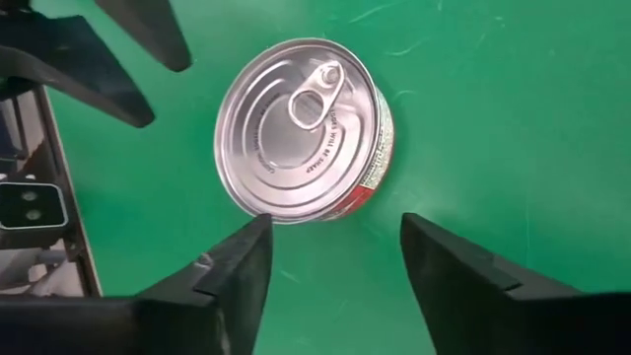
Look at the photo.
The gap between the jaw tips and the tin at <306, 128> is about 0.05m.
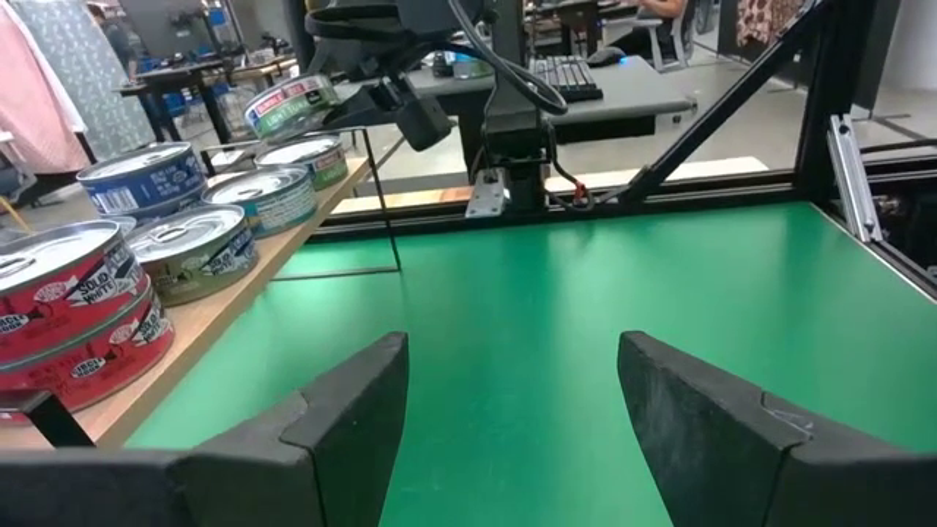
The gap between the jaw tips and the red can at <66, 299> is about 0.20m.
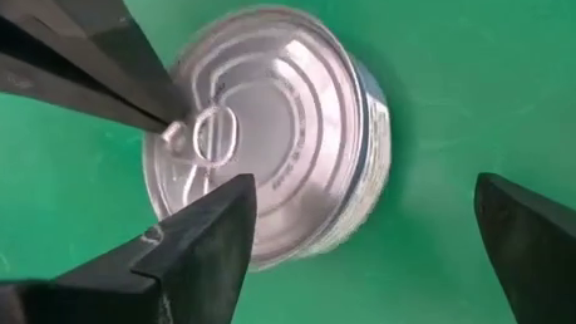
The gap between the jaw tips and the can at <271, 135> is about 0.05m.
